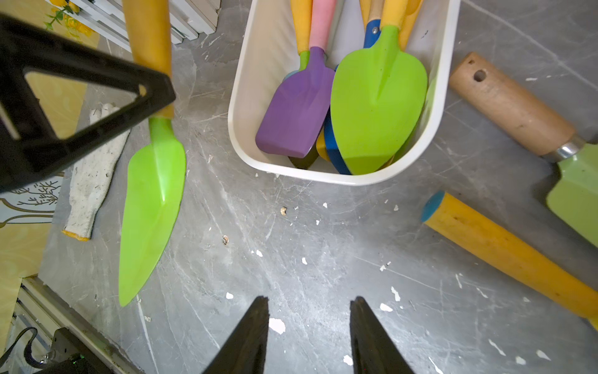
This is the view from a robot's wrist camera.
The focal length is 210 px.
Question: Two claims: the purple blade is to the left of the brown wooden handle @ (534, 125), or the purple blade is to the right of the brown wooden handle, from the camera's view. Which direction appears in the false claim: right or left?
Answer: Right.

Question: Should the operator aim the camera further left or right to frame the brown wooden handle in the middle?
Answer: Right.

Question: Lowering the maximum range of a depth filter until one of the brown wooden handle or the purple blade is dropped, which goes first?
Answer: The purple blade.

